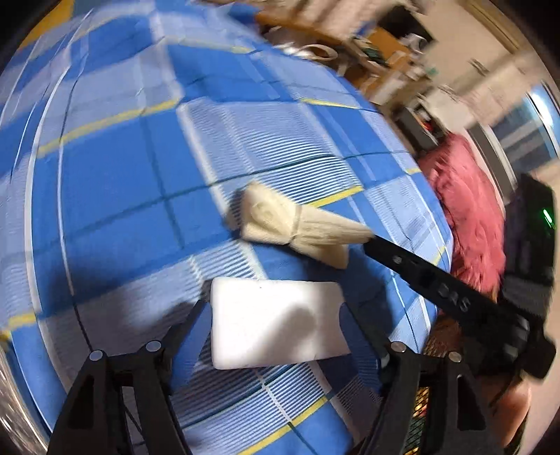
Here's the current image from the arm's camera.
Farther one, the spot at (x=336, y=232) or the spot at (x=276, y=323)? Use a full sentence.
Measured from the camera, the farther of the spot at (x=336, y=232) and the spot at (x=276, y=323) is the spot at (x=336, y=232).

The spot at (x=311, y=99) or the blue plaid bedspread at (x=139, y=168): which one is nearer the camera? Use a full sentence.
Of the two, the spot at (x=311, y=99) and the blue plaid bedspread at (x=139, y=168), the one nearest the camera is the blue plaid bedspread at (x=139, y=168).

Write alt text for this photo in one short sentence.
A black robotic gripper reaches around a white rectangular object beside a crumpled pale item on blue plaid fabric.

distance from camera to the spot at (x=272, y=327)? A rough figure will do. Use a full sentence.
Relative to the camera, the spot at (x=272, y=327) sits at a depth of 127 millimetres.

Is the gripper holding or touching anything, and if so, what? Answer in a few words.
A white rectangular object, between its fingertips

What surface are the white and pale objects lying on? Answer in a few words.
Blue plaid fabric, like a bedspread

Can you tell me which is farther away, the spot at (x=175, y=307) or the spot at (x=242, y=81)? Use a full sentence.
Comparing the spot at (x=175, y=307) with the spot at (x=242, y=81), the object at greater depth is the spot at (x=242, y=81).

